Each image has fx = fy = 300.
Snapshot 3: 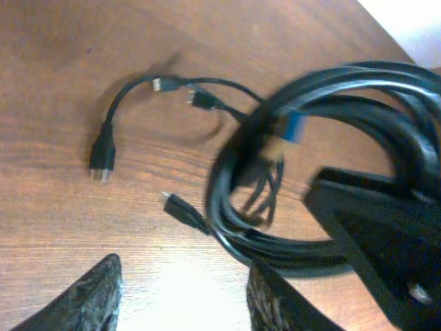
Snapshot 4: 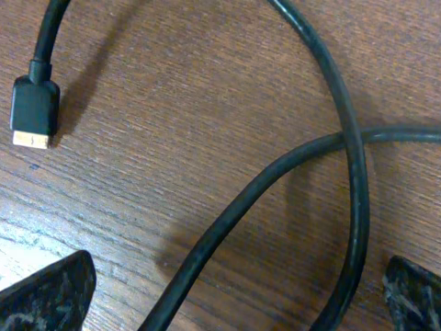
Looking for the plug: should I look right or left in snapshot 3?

Left.

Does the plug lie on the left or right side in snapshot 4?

Left.

